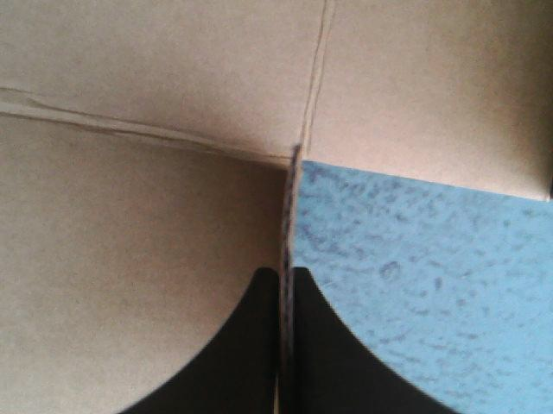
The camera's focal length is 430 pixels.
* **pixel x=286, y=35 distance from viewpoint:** 14.9 centimetres
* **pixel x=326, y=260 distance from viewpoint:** 17.3 centimetres
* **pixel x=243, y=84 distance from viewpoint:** 14.9 centimetres
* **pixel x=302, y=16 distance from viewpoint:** 15.0 centimetres
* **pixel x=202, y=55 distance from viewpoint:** 14.4 centimetres
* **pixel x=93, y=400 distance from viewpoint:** 16.0 centimetres
